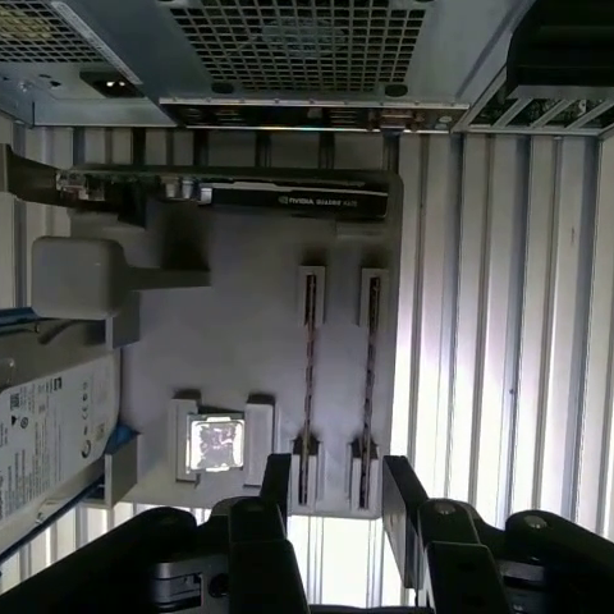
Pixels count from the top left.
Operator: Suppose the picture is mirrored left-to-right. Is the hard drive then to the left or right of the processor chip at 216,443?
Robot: right
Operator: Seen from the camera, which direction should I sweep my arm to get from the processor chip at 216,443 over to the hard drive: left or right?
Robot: left
